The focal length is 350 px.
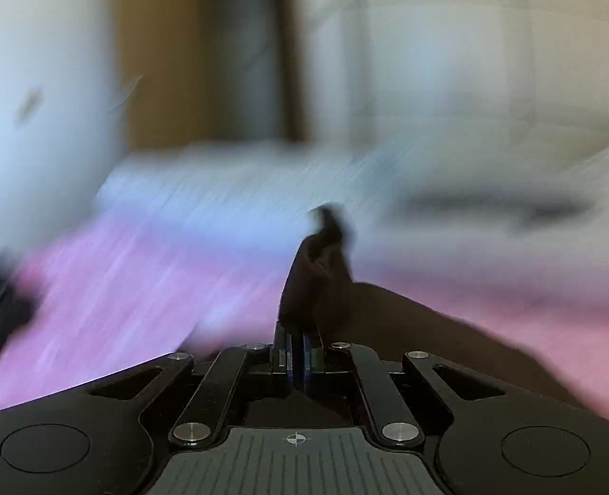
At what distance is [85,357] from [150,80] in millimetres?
1866

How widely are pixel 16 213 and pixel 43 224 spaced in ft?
0.556

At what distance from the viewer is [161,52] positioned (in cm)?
174.8

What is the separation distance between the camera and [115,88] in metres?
1.645

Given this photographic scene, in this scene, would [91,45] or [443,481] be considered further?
[91,45]

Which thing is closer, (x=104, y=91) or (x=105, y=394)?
(x=105, y=394)

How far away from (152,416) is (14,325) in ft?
1.726

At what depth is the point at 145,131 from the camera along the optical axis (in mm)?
1781

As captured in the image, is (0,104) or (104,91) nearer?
(0,104)

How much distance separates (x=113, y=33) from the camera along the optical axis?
1488 millimetres

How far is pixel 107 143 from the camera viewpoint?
5.526 feet

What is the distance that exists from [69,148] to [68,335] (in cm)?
156.4

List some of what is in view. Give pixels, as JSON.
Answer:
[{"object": "dark doorway", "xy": [244, 44]}, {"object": "dark garment", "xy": [320, 286]}, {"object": "pink bedsheet", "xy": [107, 277]}, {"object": "white wall", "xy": [2, 58]}]

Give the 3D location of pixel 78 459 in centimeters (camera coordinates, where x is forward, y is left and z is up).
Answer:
(4.4, 3.8, -3.7)

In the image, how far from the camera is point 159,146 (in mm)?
1894

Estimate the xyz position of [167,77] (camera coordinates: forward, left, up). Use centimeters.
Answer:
(182.6, 80.3, 100.6)

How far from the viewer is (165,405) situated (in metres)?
0.068

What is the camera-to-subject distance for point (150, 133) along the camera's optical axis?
5.963ft
